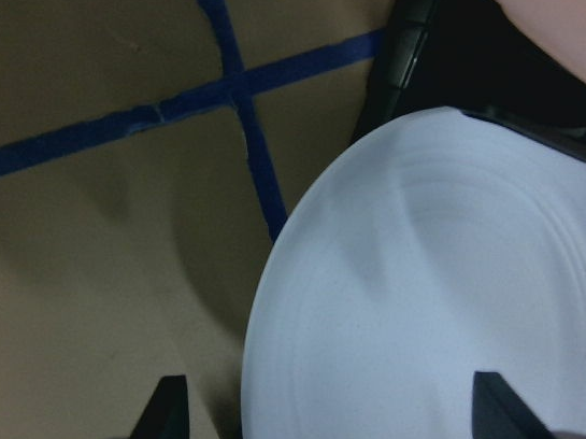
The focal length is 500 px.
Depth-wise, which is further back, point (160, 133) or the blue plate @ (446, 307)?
The blue plate @ (446, 307) is farther.
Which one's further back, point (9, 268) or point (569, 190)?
The more distant is point (569, 190).
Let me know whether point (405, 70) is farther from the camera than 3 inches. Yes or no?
Yes
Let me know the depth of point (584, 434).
Looks like 9.1 inches.
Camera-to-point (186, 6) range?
It's 6.9 inches away.
